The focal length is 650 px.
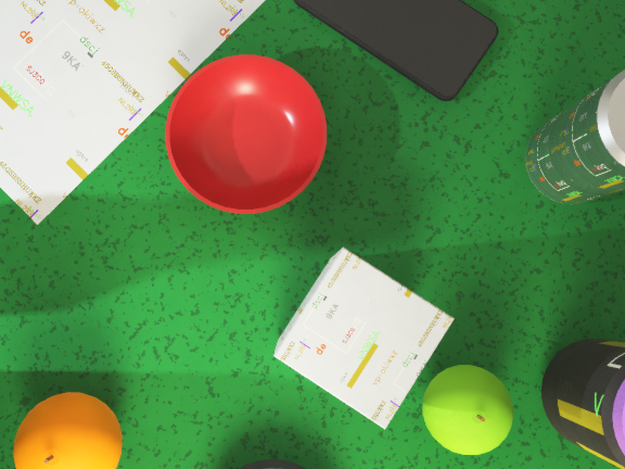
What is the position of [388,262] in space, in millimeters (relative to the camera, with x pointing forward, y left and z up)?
(487, -56, -20)

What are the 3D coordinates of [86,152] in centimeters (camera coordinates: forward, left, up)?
(48.6, 17.0, 6.2)

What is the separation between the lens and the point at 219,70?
1.539 feet

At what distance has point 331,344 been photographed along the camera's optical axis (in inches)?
14.15

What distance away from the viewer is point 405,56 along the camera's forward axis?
0.493m

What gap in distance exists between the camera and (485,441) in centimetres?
42.7

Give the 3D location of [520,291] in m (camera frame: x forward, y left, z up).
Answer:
(0.488, -0.152, -0.042)

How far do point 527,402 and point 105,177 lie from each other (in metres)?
0.351

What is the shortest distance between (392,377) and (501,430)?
116mm

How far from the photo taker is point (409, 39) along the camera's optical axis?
0.494 meters

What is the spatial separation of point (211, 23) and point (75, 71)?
4.31 inches

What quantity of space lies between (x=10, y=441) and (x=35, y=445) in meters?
0.077

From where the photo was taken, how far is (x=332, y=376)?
0.358 meters

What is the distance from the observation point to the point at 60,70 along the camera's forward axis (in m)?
0.491

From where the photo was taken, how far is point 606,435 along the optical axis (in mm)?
384

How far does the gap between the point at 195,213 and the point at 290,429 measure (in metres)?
0.173

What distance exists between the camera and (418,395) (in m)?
0.479
